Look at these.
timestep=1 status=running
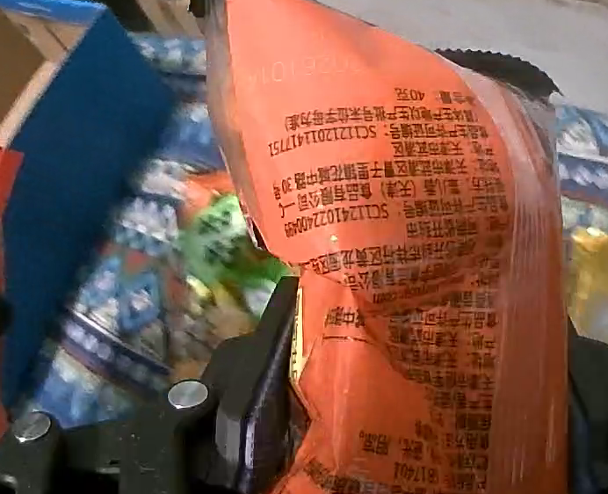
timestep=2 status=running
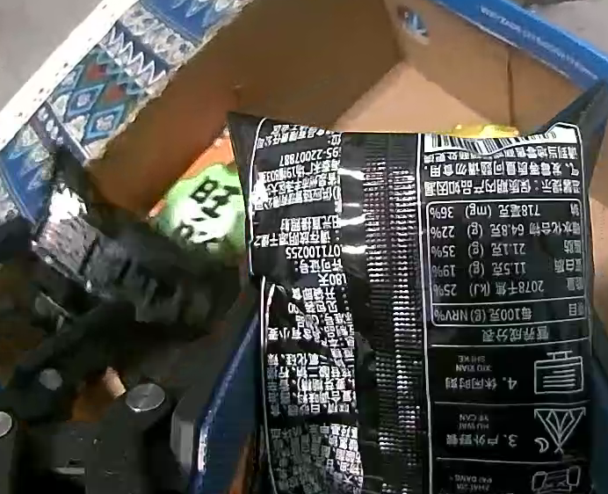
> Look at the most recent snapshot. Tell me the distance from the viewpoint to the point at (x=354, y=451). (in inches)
Around 3.7 in.
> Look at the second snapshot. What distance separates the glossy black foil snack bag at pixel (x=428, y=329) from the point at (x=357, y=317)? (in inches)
Straight line: 0.5 in.
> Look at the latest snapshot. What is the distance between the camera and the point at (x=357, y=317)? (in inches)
Roughly 3.8 in from the viewpoint.
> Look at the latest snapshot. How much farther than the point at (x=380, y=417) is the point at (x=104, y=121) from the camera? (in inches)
by 12.3 in
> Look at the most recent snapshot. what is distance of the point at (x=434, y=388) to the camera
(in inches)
Roughly 3.6 in.
